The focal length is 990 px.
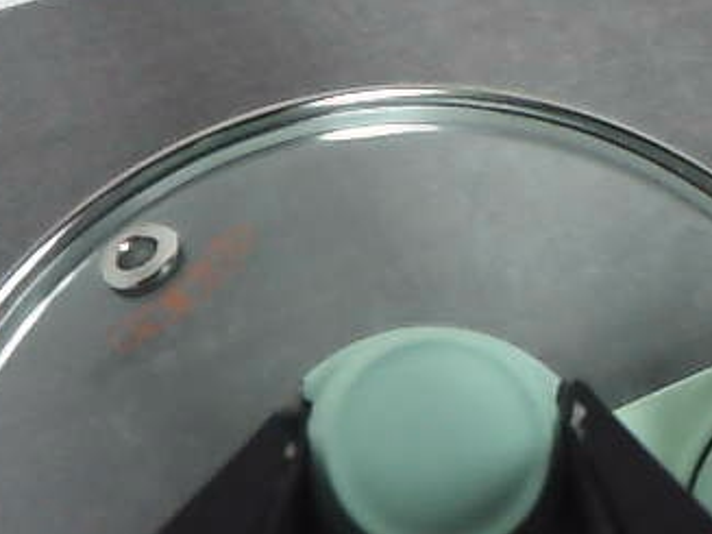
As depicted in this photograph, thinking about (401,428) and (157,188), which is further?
(157,188)

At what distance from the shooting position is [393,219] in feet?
0.589

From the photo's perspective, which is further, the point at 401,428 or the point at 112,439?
the point at 112,439

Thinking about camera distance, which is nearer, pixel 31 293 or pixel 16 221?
pixel 31 293

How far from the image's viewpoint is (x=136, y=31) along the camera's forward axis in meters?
0.501

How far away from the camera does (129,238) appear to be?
0.558ft

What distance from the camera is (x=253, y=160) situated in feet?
0.578

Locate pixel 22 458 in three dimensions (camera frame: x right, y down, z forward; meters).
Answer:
(-0.052, 0.030, 0.165)

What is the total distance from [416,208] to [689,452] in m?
0.203

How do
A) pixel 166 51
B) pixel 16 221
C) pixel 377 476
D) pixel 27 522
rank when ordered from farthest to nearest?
pixel 166 51 → pixel 16 221 → pixel 27 522 → pixel 377 476

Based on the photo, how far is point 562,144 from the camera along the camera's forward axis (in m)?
0.178

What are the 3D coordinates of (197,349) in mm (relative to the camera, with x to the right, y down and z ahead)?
(-27, 14, 174)

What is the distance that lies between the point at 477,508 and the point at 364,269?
79 millimetres

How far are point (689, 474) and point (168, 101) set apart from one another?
30.5 centimetres

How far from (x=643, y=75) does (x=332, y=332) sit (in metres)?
0.362

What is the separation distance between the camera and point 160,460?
0.173m

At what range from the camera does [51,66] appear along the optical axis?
49.2 cm

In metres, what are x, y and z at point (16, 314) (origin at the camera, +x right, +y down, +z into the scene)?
(-0.055, 0.007, 0.167)

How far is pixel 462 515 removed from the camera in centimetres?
10.4

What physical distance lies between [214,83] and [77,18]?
0.081 meters

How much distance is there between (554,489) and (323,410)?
0.026 meters

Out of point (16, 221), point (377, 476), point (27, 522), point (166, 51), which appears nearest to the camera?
point (377, 476)

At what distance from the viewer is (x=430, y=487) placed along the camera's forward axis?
4.17 inches
